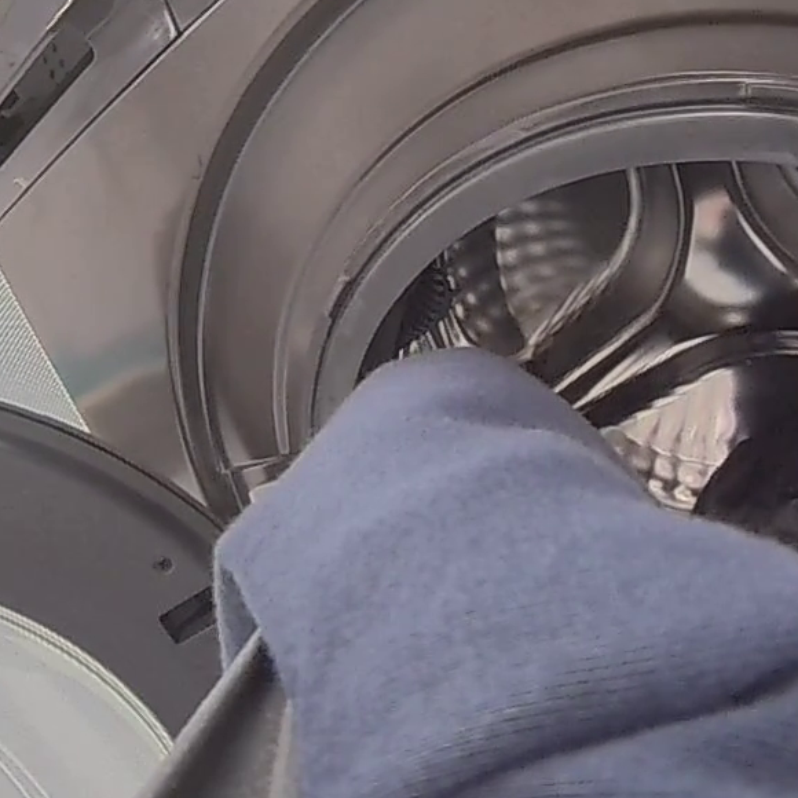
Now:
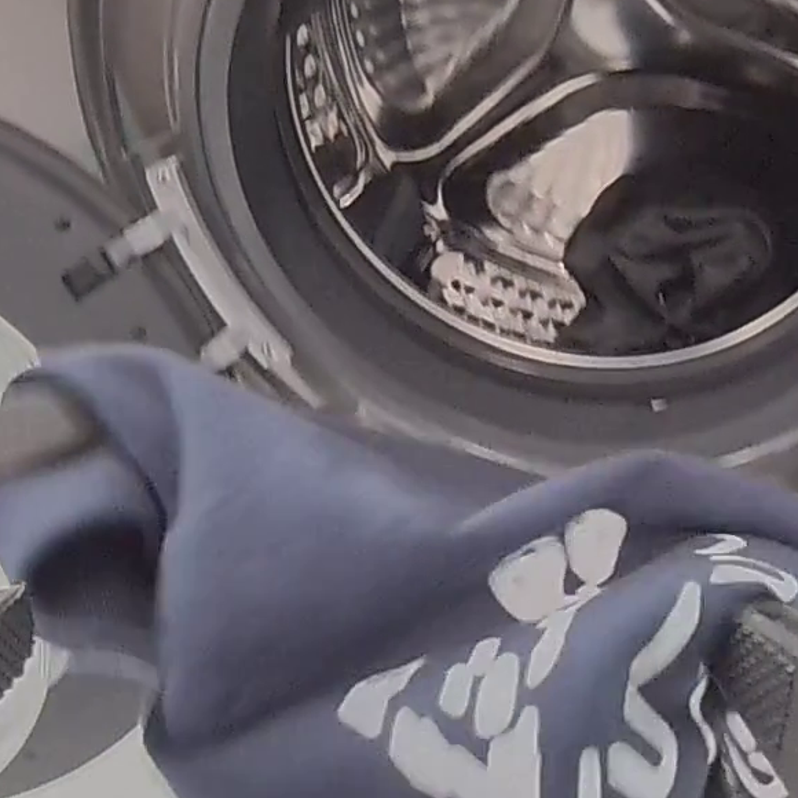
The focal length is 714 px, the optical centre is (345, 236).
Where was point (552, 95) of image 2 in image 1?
[664, 351]
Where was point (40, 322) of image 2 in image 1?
[137, 668]
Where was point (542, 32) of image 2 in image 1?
[654, 287]
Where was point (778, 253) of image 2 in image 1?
out of view
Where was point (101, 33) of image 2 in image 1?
[200, 349]
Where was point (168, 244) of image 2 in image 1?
hidden
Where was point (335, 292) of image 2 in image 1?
hidden
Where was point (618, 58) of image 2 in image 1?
[733, 309]
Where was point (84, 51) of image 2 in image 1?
[182, 366]
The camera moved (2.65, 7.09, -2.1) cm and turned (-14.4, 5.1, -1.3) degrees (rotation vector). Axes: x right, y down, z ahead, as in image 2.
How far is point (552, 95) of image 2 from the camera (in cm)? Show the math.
Same point in image 1: (664, 351)
Lens distortion: too large to triangulate
Depth ≈ 54.3 cm
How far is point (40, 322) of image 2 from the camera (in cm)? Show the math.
Same point in image 1: (137, 668)
Lens distortion: too large to triangulate
Depth ≈ 33.7 cm
